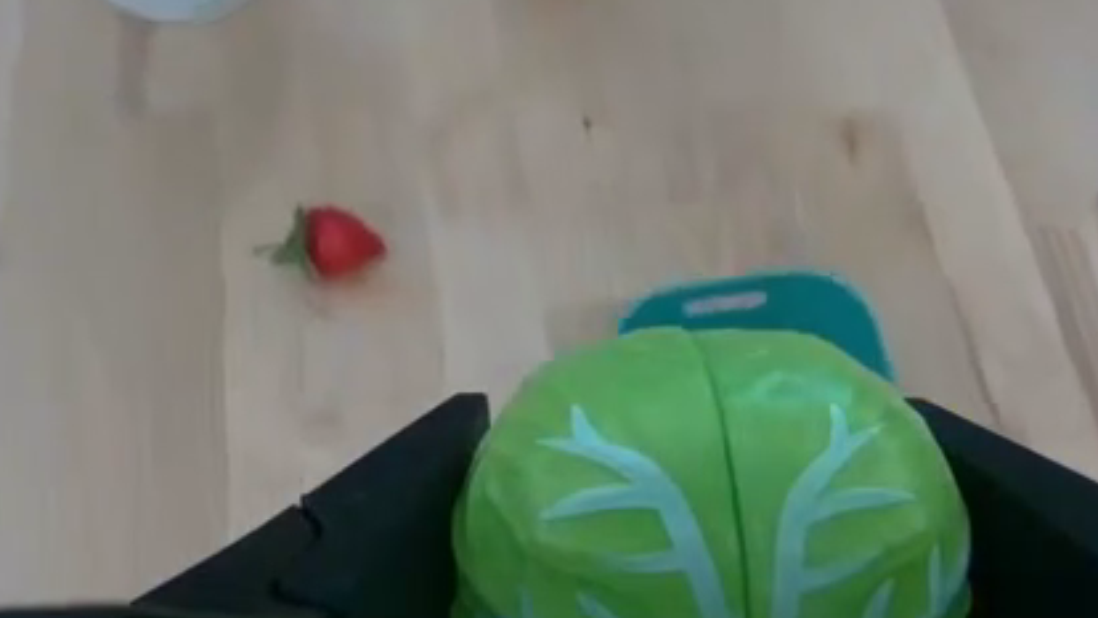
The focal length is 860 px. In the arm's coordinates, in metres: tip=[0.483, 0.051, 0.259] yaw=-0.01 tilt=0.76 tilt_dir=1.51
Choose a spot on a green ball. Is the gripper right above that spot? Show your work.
Green ball: pixel (714, 539)
Spot straight below the gripper: (704, 444)
Error right in the picture ≈ -0.005 m
Error up in the picture ≈ -0.016 m
Picture right, in the arm's axes = (cos(yaw), sin(yaw)) = (cos(-0.01), sin(-0.01)) = (1.000, -0.010)
Picture up, in the arm's axes = (-sin(yaw), cos(yaw)) = (0.010, 1.000)
Move = error right × picture right + error up × picture up = -0.005 × (1.000, -0.010) + (-0.016) × (0.010, 1.000) = (-0.005, -0.016) m
Target = tip + move = (0.483, 0.051) + (-0.005, -0.016) = (0.478, 0.035) m
Length of the move = √((-0.005)² + (-0.016)²) = 0.017 m
Lined up (within 0.02 m)? 0.017 < 0.02, so yes
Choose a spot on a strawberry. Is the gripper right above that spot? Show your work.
Strawberry: pixel (332, 245)
Spot straight below the gripper: (704, 444)
Error right in the picture ≈ -0.127 m
Error up in the picture ≈ 0.141 m
Picture right, in the arm's axes = (cos(yaw), sin(yaw)) = (cos(-0.01), sin(-0.01)) = (1.000, -0.010)
Picture up, in the arm's axes = (-sin(yaw), cos(yaw)) = (0.010, 1.000)
Move = error right × picture right + error up × picture up = -0.127 × (1.000, -0.010) + 0.141 × (0.010, 1.000) = (-0.126, 0.142) m
Target = tip + move = (0.483, 0.051) + (-0.126, 0.142) = (0.357, 0.193) m
Length of the move = √((-0.126)² + 0.142²) = 0.190 m
Lined up (within 0.02 m)? 0.190 ≥ 0.02, so no
